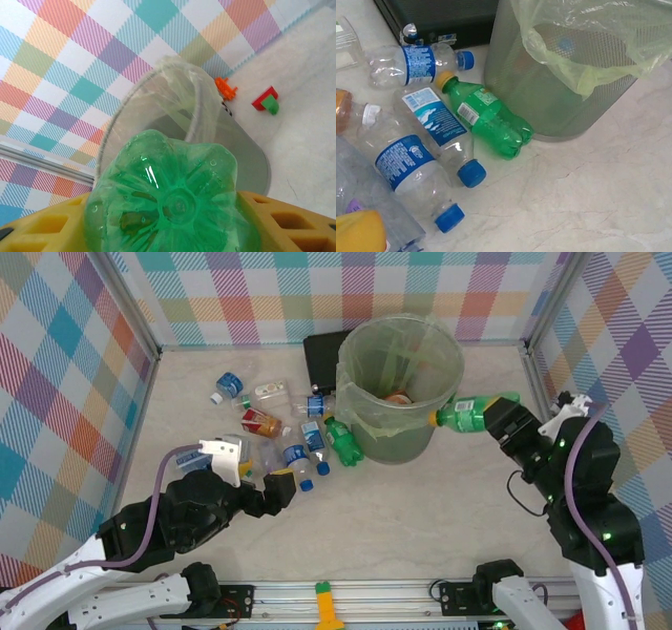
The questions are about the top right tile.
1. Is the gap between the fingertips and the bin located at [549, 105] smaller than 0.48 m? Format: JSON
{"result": true}
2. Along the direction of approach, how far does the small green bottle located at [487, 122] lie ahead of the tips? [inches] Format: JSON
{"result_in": 11.9}
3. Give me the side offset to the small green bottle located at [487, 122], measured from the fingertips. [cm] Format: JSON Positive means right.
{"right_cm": -6.6}
